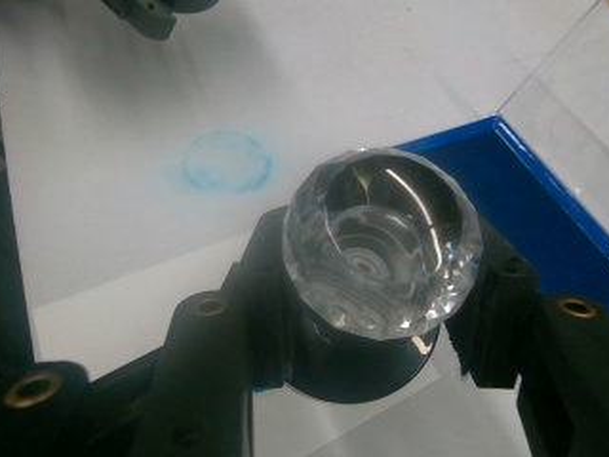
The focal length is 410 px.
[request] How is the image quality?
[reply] The image is a little soft and grainy, with dull lighting.
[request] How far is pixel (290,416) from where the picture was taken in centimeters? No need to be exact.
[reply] 17
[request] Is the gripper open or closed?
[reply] Closed around an object
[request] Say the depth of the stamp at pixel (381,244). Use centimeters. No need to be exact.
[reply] 9
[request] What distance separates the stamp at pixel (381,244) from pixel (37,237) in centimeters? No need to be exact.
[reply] 18
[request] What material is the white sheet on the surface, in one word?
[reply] Paper
